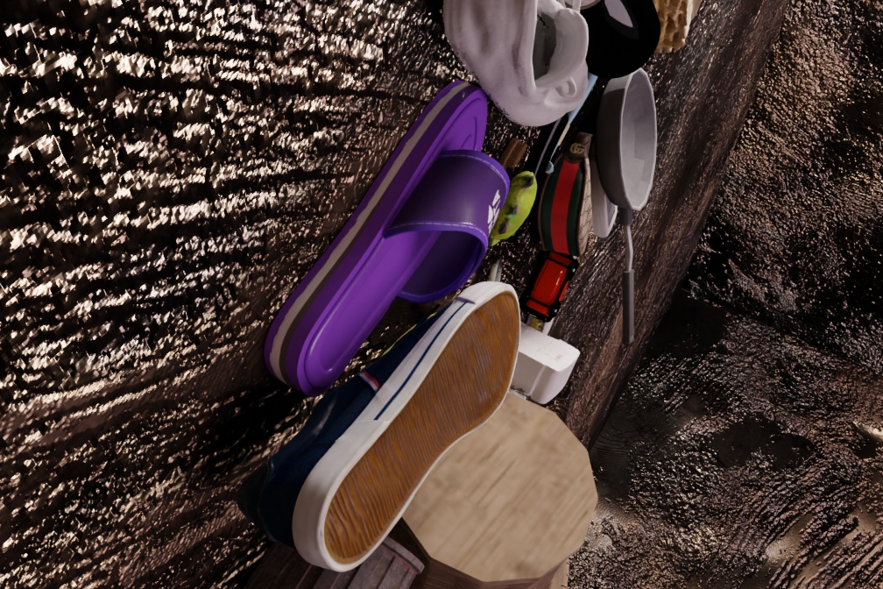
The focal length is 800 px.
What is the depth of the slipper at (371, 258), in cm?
58.8
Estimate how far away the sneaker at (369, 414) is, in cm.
61.5
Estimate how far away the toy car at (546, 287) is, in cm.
108.1
